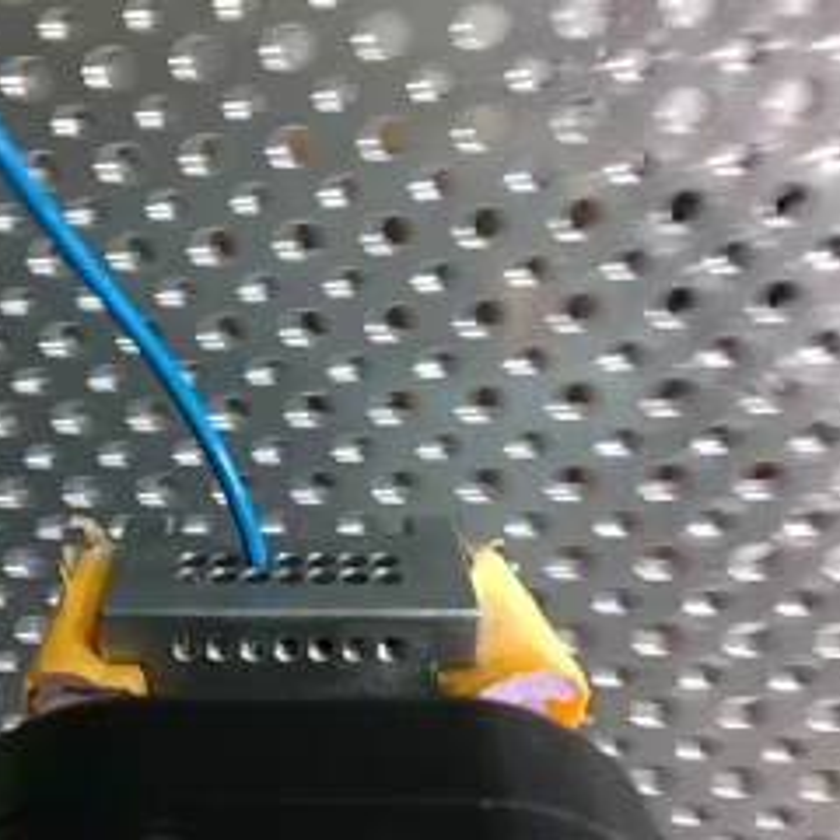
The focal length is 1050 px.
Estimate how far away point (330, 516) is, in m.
0.26
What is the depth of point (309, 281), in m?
0.24
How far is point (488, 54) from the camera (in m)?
0.22
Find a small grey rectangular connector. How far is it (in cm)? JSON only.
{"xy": [344, 621], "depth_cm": 11.8}
